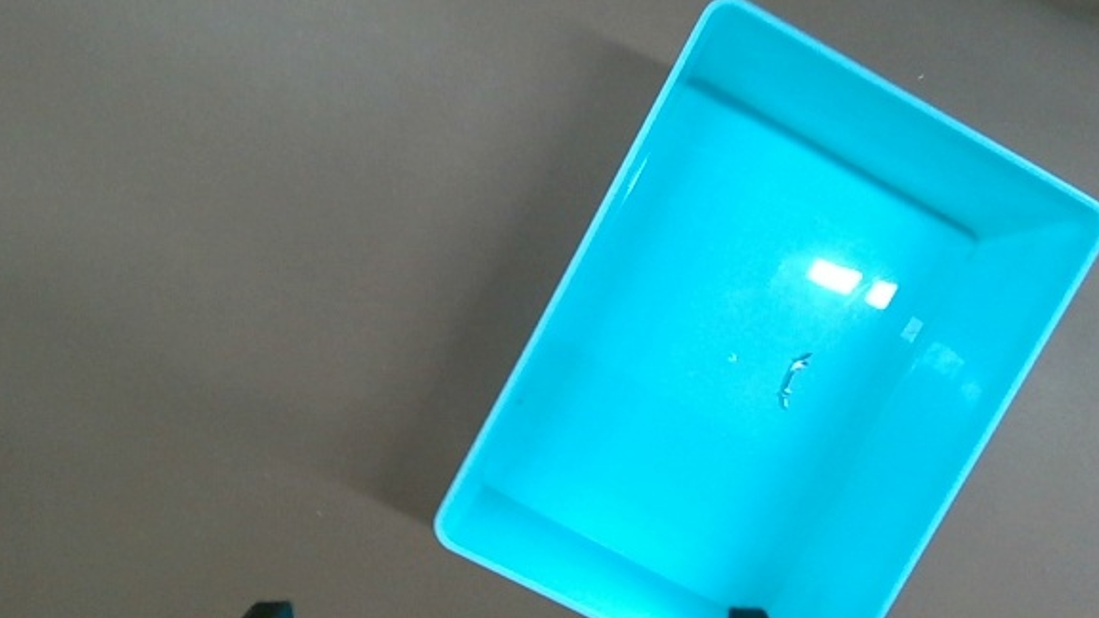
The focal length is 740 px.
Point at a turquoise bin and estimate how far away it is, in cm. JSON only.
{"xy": [817, 285], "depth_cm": 48.2}
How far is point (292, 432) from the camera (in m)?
0.488
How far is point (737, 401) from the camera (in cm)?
48.8
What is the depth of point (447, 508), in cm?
39.2
